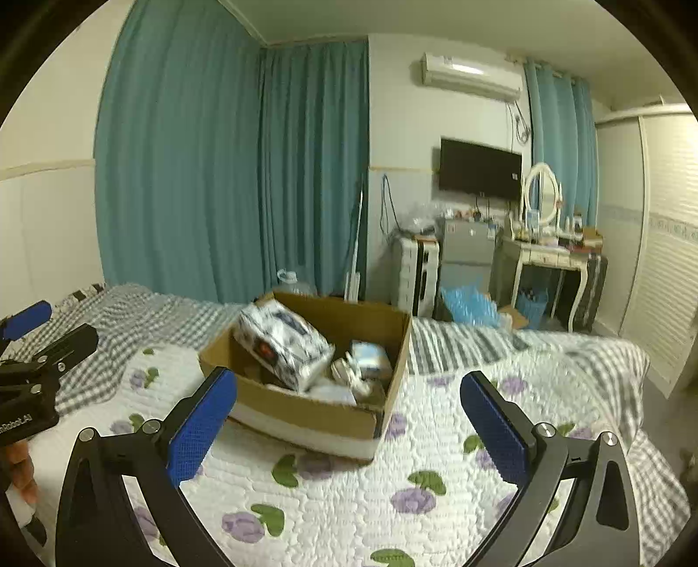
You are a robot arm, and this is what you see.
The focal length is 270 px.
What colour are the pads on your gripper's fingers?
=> Dark blue.
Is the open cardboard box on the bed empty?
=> No, the open cardboard box on the bed has several items in it.
How far away does the spot at 368,392 sit from the point where this was shot? (in inches) Round it.
=> The image puts the spot at 368,392 at a depth of 12 in.
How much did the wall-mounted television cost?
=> I can't tell the television's price from this photo.
